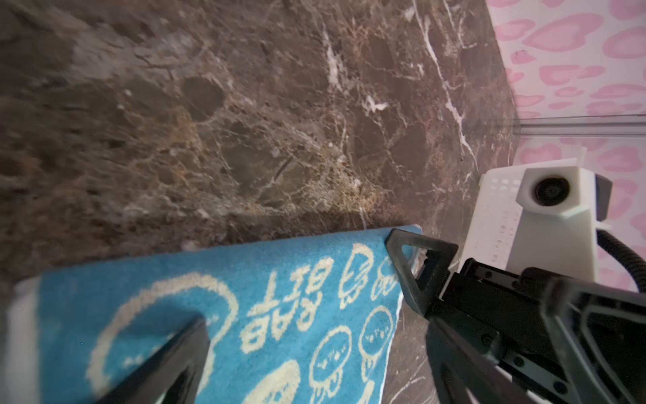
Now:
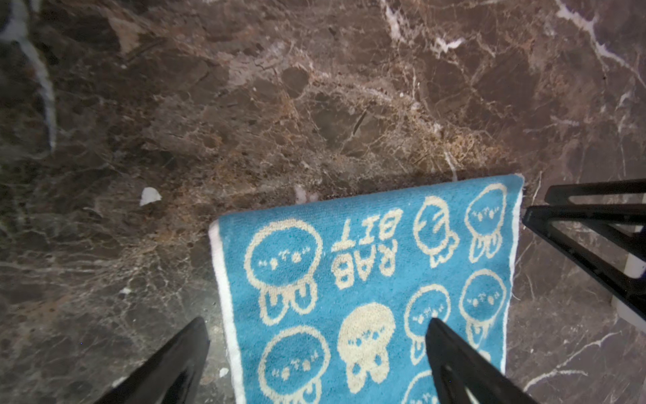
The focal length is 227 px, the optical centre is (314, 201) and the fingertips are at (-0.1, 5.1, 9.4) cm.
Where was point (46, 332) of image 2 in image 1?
out of view
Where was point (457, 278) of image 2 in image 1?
[360, 318]
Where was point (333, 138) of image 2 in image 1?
[248, 183]
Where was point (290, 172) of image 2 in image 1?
[178, 223]
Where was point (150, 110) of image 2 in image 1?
out of view
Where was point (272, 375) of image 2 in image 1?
out of view
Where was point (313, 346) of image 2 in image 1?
out of view
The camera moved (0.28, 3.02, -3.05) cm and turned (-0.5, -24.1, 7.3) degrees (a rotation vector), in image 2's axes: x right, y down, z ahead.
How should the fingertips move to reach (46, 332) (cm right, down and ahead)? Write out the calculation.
Same point in image 1: out of view, so can't triangulate
Estimated depth ≈ 11.8 cm
Right of the camera ≈ -14.0 cm
Down from the camera ≈ 6.4 cm
From the fingertips = (right, down, depth) − fingertips = (-14.0, 6.4, 11.8) − (-0.1, 5.1, 9.4) = (-13.9, 1.3, 2.4) cm
Between the fingers? no
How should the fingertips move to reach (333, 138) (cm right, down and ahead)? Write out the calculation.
Same point in image 1: (248, 183)
Lens distortion: small, but non-square pixels can throw off triangulation
Estimated depth ≈ 15.0 cm
Right of the camera ≈ 1.2 cm
Down from the camera ≈ -3.9 cm
From the fingertips = (right, down, depth) − fingertips = (1.2, -3.9, 15.0) − (-0.1, 5.1, 9.4) = (1.3, -9.0, 5.6) cm
Between the fingers? no
